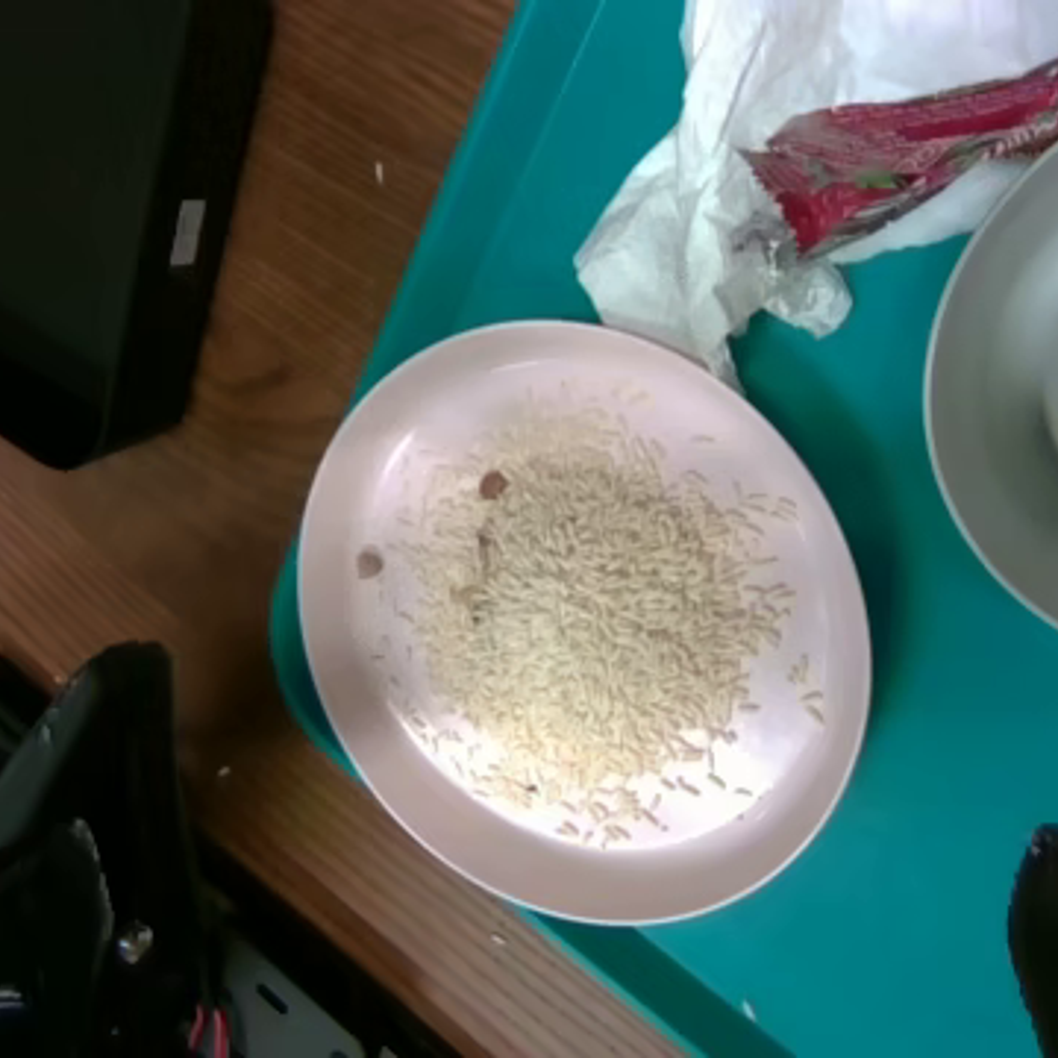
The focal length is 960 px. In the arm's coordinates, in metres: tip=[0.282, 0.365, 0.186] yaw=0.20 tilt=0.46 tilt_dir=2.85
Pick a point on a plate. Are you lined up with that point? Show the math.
Plate: pixel (512, 371)
Going straight down, the gripper lands at: (821, 527)
Offset right in the image ≈ -0.094 m
Offset up in the image ≈ 0.036 m
Image right, in the arm's axes = (cos(yaw), sin(yaw)) = (cos(0.20), sin(0.20)) = (0.980, 0.199)
Image up, in the arm's axes = (-sin(yaw), cos(yaw)) = (-0.199, 0.980)
Move = offset right × image right + offset up × image up = -0.094 × (0.980, 0.199) + 0.036 × (-0.199, 0.980) = (-0.099, 0.017) m
Target = tip + move = (0.282, 0.365) + (-0.099, 0.017) = (0.183, 0.382) m
Length of the move = √((-0.099)² + 0.017²) = 0.100 m
Lined up (within 0.02 m)? 0.100 ≥ 0.02, so no
